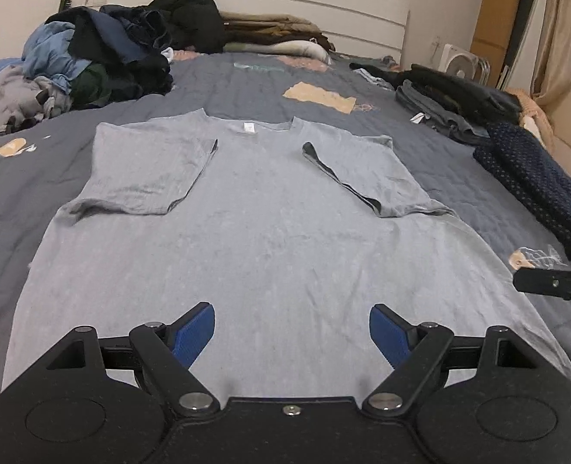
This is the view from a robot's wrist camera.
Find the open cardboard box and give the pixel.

Not in view

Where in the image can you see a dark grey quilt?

(448, 187)

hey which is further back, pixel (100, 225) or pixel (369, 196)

Pixel (369, 196)

